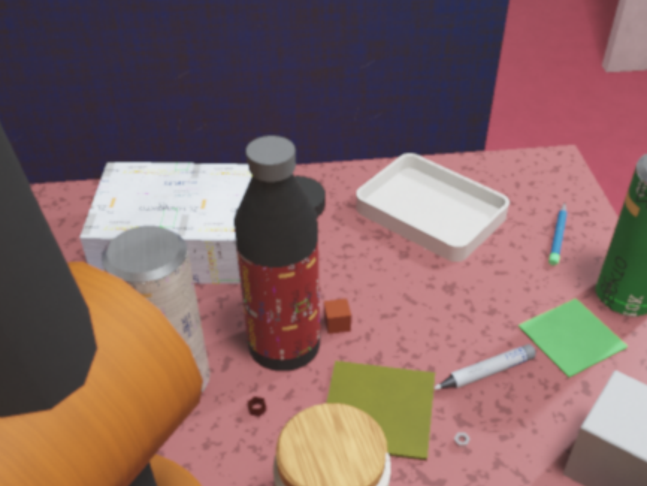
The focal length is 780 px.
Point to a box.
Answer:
[172, 205]

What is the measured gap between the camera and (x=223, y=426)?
0.559 meters

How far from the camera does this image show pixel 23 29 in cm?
97.7

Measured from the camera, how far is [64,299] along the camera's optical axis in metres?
0.326

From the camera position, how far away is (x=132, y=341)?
358mm

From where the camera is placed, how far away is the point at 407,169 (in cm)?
78.4

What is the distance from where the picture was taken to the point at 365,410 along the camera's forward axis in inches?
22.17

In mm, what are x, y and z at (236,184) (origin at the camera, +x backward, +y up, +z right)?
(-689, 49, -74)

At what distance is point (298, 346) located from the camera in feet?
1.905

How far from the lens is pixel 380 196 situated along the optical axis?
75.2 cm

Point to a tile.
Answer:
(573, 337)

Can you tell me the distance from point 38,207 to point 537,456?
0.377 m

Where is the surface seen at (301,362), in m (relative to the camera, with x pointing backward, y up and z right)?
(-0.595, -0.091, -0.017)
